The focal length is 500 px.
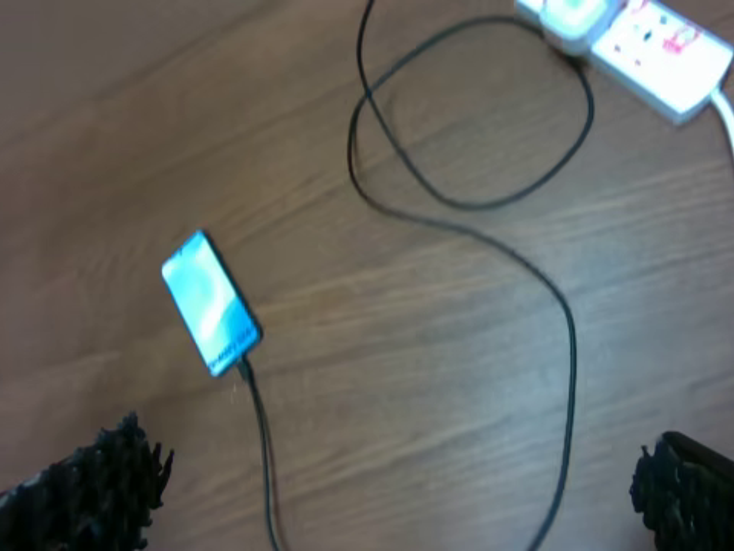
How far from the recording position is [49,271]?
71.7cm

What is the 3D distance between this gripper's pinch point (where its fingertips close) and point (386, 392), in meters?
0.37

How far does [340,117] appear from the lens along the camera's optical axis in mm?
547

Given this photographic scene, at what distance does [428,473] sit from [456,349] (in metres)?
0.11

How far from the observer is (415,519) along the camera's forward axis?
427 millimetres

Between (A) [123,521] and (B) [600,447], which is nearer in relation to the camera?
(A) [123,521]

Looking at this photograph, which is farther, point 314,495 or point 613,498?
point 314,495

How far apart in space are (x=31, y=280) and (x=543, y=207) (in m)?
0.70

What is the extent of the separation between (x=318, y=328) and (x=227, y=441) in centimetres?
15.6

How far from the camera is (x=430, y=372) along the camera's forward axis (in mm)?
446

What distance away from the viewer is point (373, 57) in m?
0.54

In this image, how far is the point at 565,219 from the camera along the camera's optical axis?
1.367 ft

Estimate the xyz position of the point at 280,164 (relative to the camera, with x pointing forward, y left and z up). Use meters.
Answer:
(0.571, 0.096, 0.125)

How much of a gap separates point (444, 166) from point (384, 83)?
0.409 ft

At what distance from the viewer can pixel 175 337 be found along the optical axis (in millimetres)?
590

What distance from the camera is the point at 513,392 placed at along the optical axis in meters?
0.41

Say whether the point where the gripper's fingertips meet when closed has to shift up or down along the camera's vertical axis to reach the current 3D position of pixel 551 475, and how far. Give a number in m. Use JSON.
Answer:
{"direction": "down", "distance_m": 0.125}

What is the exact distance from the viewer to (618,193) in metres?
0.40

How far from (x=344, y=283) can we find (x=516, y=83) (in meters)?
0.26

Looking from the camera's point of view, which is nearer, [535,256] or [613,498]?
[613,498]

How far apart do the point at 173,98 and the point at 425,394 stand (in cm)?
51.3

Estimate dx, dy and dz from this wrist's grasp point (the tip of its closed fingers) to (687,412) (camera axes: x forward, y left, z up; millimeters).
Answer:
(255, -231, -68)

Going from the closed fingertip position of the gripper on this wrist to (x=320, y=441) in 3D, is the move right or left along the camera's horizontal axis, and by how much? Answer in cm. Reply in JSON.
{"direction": "left", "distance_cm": 5.2}

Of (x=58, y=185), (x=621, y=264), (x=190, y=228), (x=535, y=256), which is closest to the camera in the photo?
(x=621, y=264)

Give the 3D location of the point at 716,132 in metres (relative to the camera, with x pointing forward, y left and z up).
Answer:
(0.374, -0.283, 0.116)

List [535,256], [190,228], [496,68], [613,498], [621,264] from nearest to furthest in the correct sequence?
[613,498] < [621,264] < [535,256] < [496,68] < [190,228]

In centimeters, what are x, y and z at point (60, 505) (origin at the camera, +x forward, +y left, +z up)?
(7.1, 4.2, -3.1)
